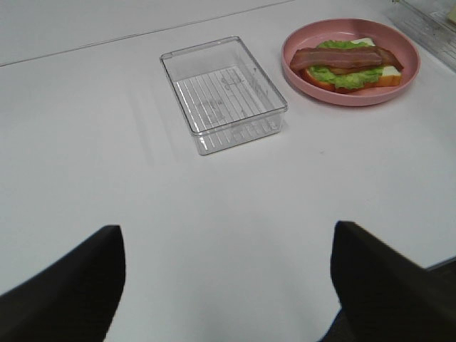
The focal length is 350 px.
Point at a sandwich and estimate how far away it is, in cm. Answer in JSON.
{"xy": [344, 67], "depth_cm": 53.0}
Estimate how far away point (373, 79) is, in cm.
52.1
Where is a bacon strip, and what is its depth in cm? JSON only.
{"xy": [366, 56], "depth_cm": 53.6}
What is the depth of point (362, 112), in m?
0.512
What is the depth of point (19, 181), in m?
0.461
